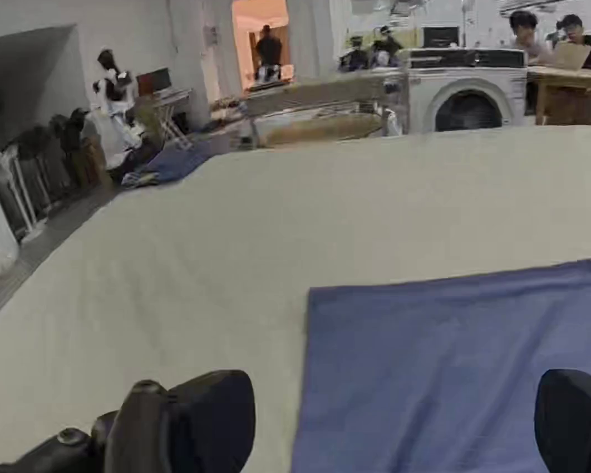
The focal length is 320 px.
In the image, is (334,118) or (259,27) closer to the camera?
(334,118)

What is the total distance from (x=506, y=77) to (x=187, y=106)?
5.484m

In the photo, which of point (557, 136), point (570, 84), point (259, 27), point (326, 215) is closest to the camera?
point (326, 215)

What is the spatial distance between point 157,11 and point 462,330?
6.699 metres

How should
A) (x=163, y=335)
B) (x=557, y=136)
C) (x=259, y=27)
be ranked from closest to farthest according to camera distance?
(x=163, y=335) → (x=557, y=136) → (x=259, y=27)

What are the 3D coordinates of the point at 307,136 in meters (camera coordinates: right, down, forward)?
(0.050, -0.556, 1.727)

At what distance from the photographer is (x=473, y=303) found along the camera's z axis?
0.296 metres

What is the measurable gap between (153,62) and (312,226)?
5.942 metres

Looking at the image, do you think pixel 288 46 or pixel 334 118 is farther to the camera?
pixel 288 46

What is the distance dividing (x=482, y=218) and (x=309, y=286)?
29.8 cm

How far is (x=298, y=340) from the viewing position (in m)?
0.335

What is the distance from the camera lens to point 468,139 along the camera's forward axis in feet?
2.674

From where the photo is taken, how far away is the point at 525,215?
42.2cm

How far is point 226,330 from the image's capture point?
37.3 centimetres

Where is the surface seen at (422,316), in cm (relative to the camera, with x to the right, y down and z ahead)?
(12.9, 8.6, 30.5)

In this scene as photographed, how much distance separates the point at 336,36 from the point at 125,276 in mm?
6448

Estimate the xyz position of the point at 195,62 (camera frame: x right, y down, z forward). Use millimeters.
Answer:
(-2025, -3083, 5225)

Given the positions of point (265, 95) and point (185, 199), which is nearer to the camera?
point (185, 199)

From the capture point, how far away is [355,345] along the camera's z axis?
30.1cm

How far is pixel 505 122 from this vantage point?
122.7 centimetres

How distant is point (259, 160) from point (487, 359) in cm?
87.8

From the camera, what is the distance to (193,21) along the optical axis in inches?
190.53

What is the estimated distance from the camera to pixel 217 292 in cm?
43.9
